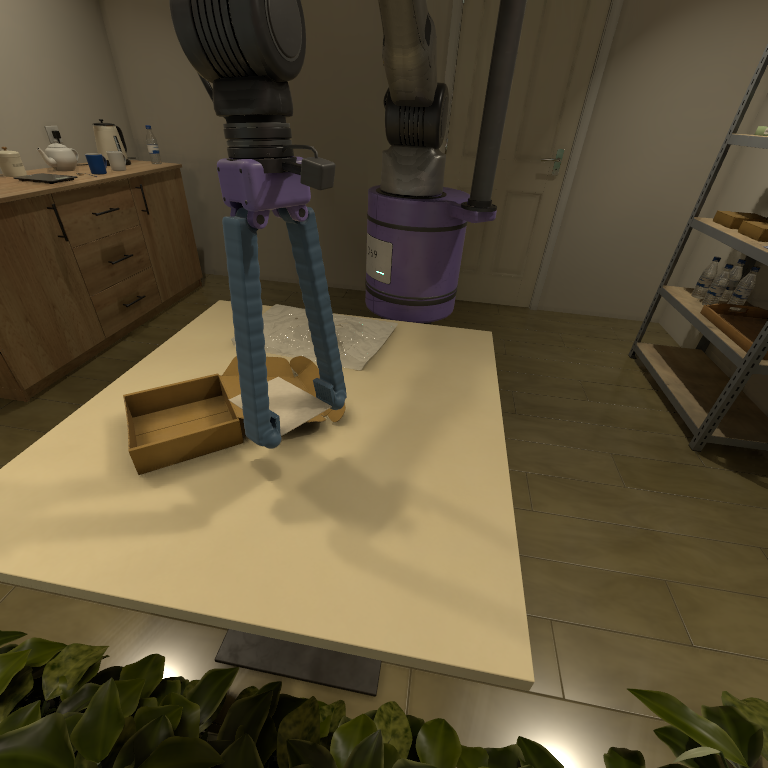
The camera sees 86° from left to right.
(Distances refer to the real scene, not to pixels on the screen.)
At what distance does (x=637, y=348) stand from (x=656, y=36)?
1.706 m

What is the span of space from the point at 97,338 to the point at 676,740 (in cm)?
280.1

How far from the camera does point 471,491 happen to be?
2.122ft

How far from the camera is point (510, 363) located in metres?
2.465

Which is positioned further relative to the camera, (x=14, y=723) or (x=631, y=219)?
(x=631, y=219)

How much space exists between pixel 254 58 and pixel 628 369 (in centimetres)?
267.5

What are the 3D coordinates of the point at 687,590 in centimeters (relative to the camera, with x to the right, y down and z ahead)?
(98.6, 67.1, 132.0)

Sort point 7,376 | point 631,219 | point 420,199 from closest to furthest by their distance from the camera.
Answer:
point 420,199 < point 7,376 < point 631,219

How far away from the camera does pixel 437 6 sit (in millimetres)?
2299

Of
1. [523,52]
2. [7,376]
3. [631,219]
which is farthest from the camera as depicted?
[631,219]

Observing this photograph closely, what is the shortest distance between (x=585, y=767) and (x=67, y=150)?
132.91 inches

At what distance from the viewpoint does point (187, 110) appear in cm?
279.7

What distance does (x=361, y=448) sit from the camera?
71.6cm

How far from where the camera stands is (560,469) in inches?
68.71

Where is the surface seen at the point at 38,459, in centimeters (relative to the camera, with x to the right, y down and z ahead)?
(-55.9, 12.2, 65.8)

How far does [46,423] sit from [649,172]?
360.7 centimetres

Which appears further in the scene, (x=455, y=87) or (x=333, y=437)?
(x=455, y=87)

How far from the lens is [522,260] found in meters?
2.994

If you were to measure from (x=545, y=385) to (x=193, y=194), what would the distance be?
2.897 metres

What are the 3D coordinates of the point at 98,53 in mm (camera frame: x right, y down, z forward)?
(-1817, -2104, 2588)

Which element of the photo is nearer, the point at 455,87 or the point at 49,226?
the point at 49,226

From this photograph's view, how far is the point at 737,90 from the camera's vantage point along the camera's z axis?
2.288m

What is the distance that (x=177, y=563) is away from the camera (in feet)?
1.718
